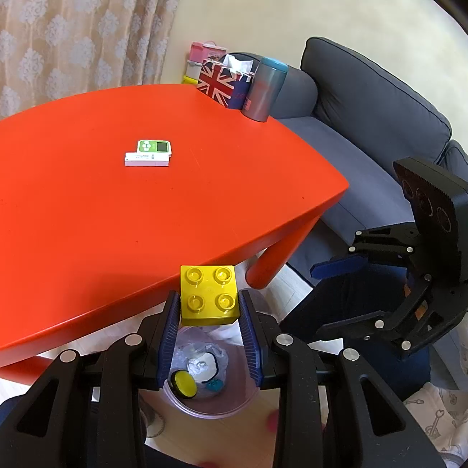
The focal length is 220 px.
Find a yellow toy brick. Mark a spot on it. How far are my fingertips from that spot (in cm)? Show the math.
Where the fingertips would meet: pixel (208, 301), depth ≈ 13.1 cm
Yellow toy brick: pixel (209, 301), depth ≈ 11.5 cm
Ahead = object depth - fingertip depth = 11.5 - 13.1 = -1.6 cm
Right of the fingertips ≈ 0.0 cm
Down from the fingertips ≈ -0.4 cm
Distance = √(ahead² + right² + down²) = √((-1.6)² + 0.0² + (-0.4)²) = 1.6 cm
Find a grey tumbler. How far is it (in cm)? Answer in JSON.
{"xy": [271, 72], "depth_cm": 35.1}
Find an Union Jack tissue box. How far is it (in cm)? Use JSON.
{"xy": [223, 85], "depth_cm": 43.4}
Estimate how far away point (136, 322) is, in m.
0.593
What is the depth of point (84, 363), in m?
0.067
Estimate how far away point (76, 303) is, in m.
0.150
